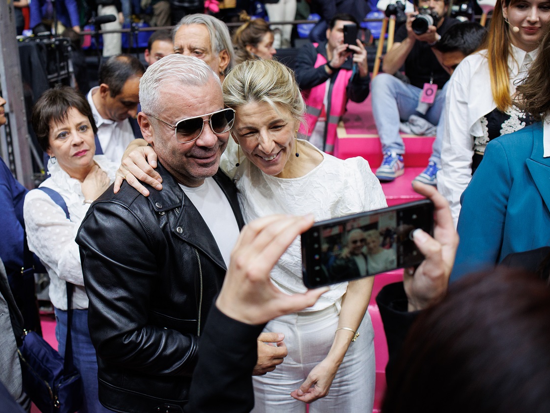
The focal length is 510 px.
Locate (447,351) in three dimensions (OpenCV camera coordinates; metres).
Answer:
(0.21, 0.17, 0.62)

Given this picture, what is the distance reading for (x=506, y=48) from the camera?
7.40 ft

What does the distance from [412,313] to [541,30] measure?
5.67 ft

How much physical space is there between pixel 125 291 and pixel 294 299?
69cm

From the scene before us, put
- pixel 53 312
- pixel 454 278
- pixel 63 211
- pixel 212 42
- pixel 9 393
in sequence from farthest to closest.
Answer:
pixel 53 312 → pixel 212 42 → pixel 63 211 → pixel 454 278 → pixel 9 393

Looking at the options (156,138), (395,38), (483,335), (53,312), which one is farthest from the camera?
(395,38)

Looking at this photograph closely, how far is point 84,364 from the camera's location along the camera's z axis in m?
2.07

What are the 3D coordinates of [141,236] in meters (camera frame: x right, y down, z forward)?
(-0.36, 0.08, 1.39)

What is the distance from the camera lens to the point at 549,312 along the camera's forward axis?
614mm

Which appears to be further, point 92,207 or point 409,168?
point 409,168

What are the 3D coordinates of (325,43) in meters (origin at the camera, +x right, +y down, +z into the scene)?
(0.43, -1.39, 4.37)

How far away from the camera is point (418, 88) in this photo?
4.16 metres

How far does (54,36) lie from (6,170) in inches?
136

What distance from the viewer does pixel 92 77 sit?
681cm

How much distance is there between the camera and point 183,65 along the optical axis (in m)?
1.53

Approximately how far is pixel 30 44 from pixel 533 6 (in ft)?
14.4

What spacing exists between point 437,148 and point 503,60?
4.24ft

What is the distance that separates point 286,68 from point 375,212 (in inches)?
37.4

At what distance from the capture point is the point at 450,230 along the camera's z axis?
3.19 ft

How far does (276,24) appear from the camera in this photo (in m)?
5.86

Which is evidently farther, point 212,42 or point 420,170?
point 420,170

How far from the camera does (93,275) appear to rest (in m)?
1.40

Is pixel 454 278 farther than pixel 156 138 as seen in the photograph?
No
